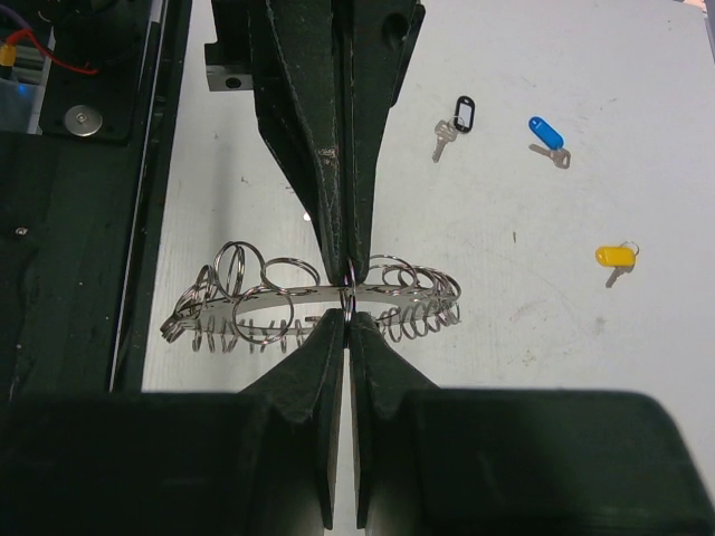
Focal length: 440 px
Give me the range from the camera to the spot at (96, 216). 0.367 m
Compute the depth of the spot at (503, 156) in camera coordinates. 0.488 m
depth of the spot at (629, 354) 0.461 m
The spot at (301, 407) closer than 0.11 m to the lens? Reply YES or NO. YES
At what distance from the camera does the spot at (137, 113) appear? 0.397 m
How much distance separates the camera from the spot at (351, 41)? 0.126 m
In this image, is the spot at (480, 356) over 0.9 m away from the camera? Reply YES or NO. NO
